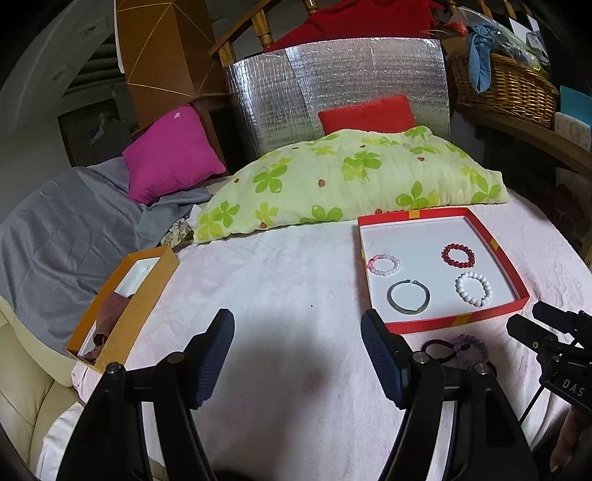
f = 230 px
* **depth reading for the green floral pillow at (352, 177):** 19.2 inches
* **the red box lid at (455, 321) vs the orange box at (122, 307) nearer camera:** the red box lid
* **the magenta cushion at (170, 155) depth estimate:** 26.8 inches
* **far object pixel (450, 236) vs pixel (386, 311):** pixel (450, 236)
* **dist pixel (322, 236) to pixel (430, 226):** 9.3 inches
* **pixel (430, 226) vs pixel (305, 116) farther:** pixel (305, 116)
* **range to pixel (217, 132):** 33.9 inches
